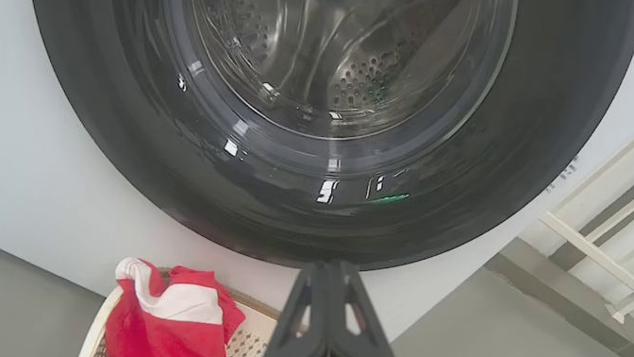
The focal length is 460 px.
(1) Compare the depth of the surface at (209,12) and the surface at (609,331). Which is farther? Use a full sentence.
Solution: Of the surface at (209,12) and the surface at (609,331), the camera is farther from the surface at (609,331).
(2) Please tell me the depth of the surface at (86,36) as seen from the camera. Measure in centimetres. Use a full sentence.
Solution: The depth of the surface at (86,36) is 41 centimeters.
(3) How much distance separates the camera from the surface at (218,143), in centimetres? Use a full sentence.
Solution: The distance between the lens and the surface at (218,143) is 48 centimeters.
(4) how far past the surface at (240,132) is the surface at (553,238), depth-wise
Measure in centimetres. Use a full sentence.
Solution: Along the optical axis, the surface at (553,238) is offset behind the surface at (240,132) by 133 centimeters.
